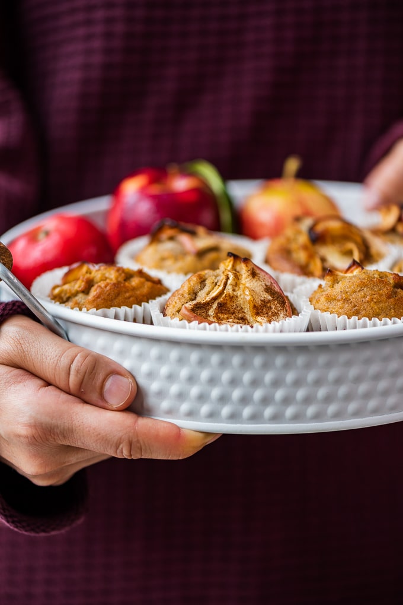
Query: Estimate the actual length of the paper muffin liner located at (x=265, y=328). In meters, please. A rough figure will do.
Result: 0.07 m
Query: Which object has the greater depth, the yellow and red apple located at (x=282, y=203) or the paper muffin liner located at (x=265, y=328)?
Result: The yellow and red apple
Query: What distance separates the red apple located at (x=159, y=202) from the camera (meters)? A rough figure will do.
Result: 0.57 m
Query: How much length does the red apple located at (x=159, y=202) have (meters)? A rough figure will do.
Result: 0.07 m
